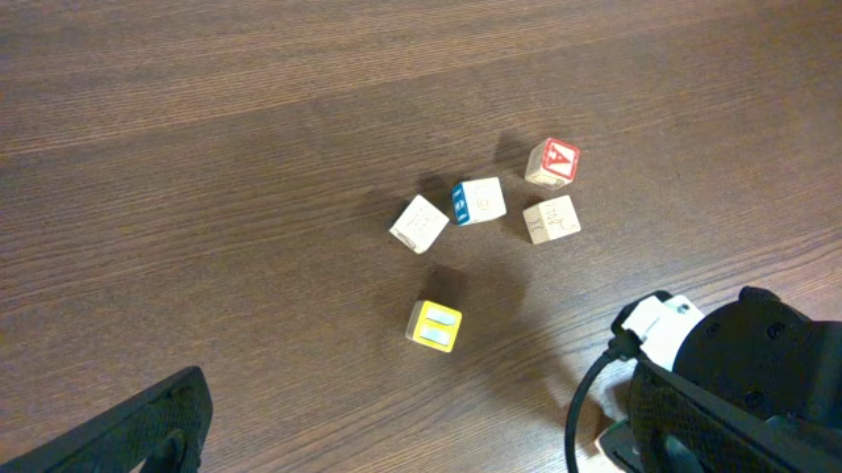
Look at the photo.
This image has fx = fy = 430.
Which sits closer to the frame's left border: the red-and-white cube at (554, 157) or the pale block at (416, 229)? the pale block
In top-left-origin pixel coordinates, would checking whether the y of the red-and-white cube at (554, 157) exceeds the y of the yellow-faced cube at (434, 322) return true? no
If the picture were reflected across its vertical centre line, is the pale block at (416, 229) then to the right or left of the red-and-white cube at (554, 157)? right
